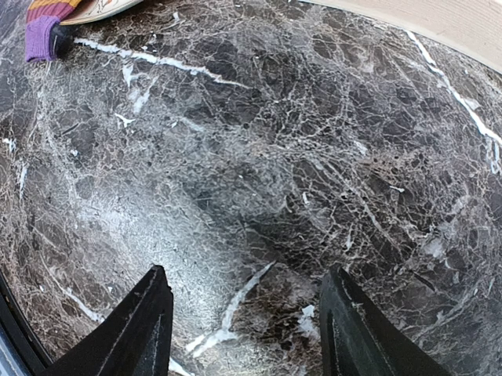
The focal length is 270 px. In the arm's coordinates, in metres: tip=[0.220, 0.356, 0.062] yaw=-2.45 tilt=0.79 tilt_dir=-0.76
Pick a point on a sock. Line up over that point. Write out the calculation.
Sock: pixel (45, 13)
Where the gripper would land: (259, 266)
Error right in the picture: about -0.174 m
Error up in the picture: about 0.188 m
Picture right, in the arm's axes = (cos(yaw), sin(yaw)) = (cos(-2.45), sin(-2.45)) = (-0.770, -0.638)
Picture up, in the arm's axes = (-sin(yaw), cos(yaw)) = (0.638, -0.770)
Move = error right * picture right + error up * picture up = -0.174 * (-0.770, -0.638) + 0.188 * (0.638, -0.770) = (0.254, -0.034) m
Goal = tip + move = (0.220, 0.356) + (0.254, -0.034) = (0.474, 0.322) m
Distance to move = sqrt(0.254^2 + (-0.034)^2) = 0.256 m
Lined up before the move (within 0.02 m)? 0.256 >= 0.02, so no
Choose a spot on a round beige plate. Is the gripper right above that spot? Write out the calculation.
Round beige plate: pixel (91, 11)
Where the gripper would land: (259, 266)
Error right in the picture: about -0.135 m
Error up in the picture: about 0.190 m
Picture right, in the arm's axes = (cos(yaw), sin(yaw)) = (cos(-2.45), sin(-2.45)) = (-0.770, -0.638)
Picture up, in the arm's axes = (-sin(yaw), cos(yaw)) = (0.638, -0.770)
Move = error right * picture right + error up * picture up = -0.135 * (-0.770, -0.638) + 0.190 * (0.638, -0.770) = (0.225, -0.060) m
Goal = tip + move = (0.220, 0.356) + (0.225, -0.060) = (0.445, 0.296) m
Distance to move = sqrt(0.225^2 + (-0.060)^2) = 0.233 m
Lined up (within 0.02 m)? 0.233 >= 0.02, so no
